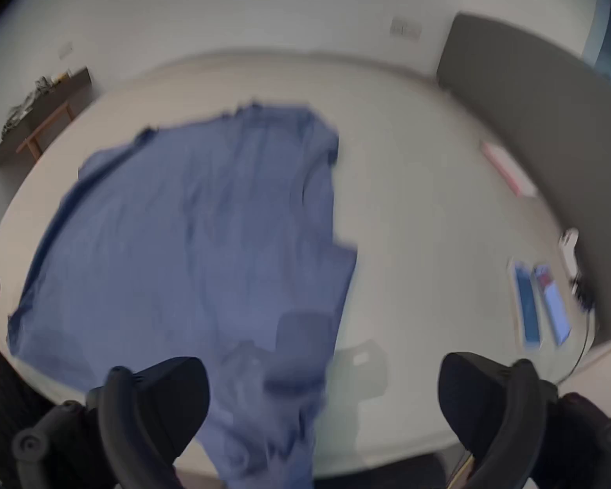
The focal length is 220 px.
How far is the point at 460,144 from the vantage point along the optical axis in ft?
1.570

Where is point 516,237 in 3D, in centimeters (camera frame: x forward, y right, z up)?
(31.9, 43.0, 2.2)

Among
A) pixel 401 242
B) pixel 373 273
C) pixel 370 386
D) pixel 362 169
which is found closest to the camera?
pixel 370 386

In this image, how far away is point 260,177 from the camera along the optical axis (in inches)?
12.92

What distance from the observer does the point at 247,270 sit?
24.7 cm

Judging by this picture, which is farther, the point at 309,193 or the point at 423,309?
the point at 309,193

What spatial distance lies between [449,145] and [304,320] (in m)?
0.554

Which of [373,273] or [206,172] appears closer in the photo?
[373,273]

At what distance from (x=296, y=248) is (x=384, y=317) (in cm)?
13.0

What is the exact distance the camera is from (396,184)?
1.136ft

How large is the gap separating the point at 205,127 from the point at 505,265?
0.642 metres

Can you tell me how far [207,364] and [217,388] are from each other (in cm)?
2.7

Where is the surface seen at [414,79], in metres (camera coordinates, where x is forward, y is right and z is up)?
(0.816, 0.516, 0.823)

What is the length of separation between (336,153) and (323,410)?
0.369 meters

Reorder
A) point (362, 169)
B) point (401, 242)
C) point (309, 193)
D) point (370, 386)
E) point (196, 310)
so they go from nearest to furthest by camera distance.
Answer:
1. point (370, 386)
2. point (196, 310)
3. point (401, 242)
4. point (309, 193)
5. point (362, 169)

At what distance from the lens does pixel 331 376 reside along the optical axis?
7.71 inches

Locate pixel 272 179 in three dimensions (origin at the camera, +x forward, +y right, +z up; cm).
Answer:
(32.7, -5.0, 9.9)

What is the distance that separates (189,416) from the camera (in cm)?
6.1

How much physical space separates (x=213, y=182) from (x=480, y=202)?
0.495 m

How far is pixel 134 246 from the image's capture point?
25.4cm

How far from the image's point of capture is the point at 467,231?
1.012 ft

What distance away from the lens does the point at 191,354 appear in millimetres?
194
